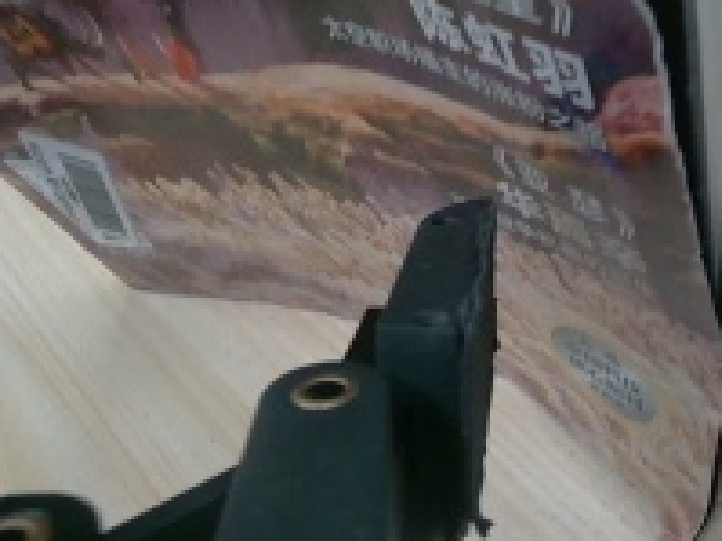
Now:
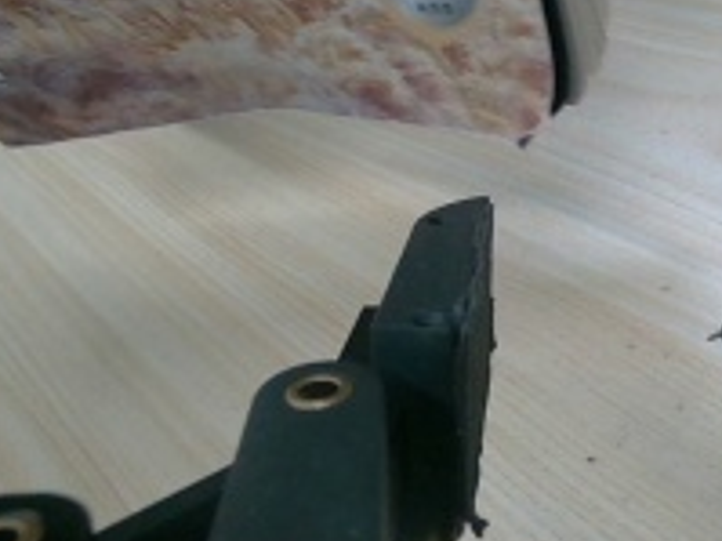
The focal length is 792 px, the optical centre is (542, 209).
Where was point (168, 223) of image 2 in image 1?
hidden
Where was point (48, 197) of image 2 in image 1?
hidden
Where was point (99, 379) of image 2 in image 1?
[102, 320]
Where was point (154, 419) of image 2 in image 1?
[160, 366]
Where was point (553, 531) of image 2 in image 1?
[577, 516]
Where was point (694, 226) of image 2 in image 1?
out of view
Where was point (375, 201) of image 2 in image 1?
hidden
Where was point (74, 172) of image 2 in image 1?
hidden
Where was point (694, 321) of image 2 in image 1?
out of view
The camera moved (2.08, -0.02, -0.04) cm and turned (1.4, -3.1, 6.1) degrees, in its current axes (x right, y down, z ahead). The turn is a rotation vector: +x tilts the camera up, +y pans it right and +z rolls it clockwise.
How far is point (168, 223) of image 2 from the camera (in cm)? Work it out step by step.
In image 1: hidden, so can't triangulate
Depth by eye ≈ 26.7 cm
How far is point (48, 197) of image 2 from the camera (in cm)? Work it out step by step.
In image 1: hidden, so can't triangulate
Depth by eye ≈ 30.1 cm
